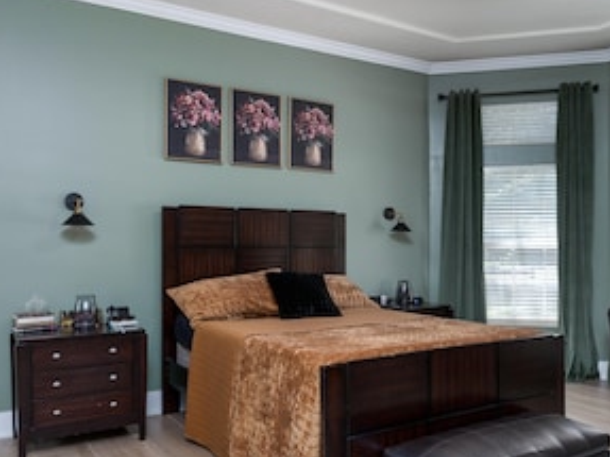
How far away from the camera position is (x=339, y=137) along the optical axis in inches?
201

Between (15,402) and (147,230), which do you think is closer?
(15,402)

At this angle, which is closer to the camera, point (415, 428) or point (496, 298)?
point (415, 428)

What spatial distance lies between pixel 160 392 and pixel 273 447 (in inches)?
66.9

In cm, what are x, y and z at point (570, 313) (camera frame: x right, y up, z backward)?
(251, -82, -511)

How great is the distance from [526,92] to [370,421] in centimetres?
414

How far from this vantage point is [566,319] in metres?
5.12

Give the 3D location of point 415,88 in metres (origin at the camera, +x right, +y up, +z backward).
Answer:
(1.12, 1.39, -5.62)

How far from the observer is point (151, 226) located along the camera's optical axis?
416cm

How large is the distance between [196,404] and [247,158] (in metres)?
2.09

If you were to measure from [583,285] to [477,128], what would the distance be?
1804 millimetres

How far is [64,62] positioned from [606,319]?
5.08 metres

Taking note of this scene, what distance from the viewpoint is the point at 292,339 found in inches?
113

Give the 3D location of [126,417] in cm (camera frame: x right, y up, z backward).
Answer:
(-113, -121, -344)

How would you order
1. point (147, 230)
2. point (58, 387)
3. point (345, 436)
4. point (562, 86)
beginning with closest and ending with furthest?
point (345, 436) < point (58, 387) < point (147, 230) < point (562, 86)

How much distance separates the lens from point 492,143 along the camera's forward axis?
552cm

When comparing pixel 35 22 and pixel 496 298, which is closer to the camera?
pixel 35 22

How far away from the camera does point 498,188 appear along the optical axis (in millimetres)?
5493

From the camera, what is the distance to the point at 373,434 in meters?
2.43

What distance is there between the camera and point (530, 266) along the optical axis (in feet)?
17.6

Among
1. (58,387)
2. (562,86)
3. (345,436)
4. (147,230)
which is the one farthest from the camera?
(562,86)

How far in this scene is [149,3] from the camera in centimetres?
419

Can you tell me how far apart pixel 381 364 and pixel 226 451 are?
45.3 inches
